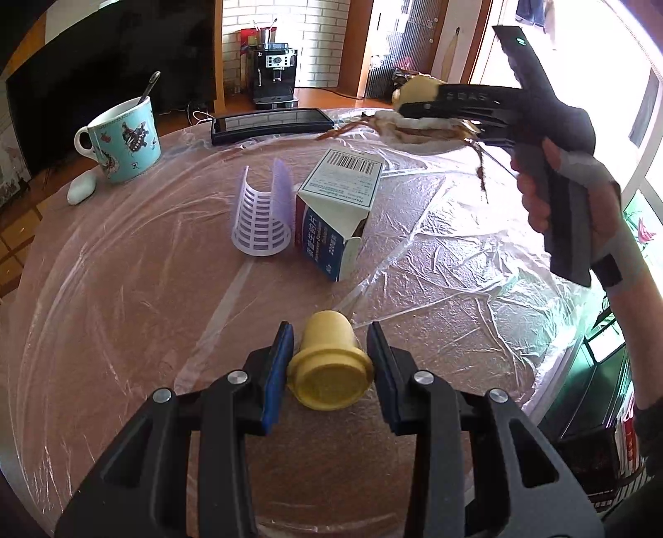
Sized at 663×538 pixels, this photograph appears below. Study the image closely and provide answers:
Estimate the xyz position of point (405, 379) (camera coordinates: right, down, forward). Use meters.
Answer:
(0.026, 0.037, 0.079)

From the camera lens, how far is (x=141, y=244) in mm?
162

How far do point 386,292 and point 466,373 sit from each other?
0.252ft

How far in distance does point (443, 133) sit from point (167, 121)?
1345 mm

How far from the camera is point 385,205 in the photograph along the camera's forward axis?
8.64 inches

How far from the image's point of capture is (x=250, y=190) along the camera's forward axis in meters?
0.198

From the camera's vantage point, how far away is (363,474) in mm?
97

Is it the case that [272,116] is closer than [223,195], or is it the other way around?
[223,195]

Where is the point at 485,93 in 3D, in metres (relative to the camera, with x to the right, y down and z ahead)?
(0.107, -0.121, 0.118)

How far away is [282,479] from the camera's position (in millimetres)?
91

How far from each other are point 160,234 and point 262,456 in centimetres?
17.3

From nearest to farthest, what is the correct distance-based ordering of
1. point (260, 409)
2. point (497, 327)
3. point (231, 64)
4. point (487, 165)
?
1. point (260, 409)
2. point (497, 327)
3. point (487, 165)
4. point (231, 64)

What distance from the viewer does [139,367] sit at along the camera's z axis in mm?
110

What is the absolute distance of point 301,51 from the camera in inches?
46.96

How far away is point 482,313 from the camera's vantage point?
163mm

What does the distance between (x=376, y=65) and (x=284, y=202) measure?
5.634 feet

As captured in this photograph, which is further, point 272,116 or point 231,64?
point 231,64

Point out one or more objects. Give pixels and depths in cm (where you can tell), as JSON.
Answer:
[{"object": "turquoise mug", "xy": [124, 140]}, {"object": "bag", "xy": [414, 88], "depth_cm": 18.3}, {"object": "white perforated plastic sleeve", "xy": [259, 214], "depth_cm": 18.9}, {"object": "open blue-and-white carton", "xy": [335, 210], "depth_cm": 14.0}, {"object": "small yellow plastic cup", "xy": [328, 364], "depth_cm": 9.1}, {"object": "plastic-covered table", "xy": [124, 298], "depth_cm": 13.4}]
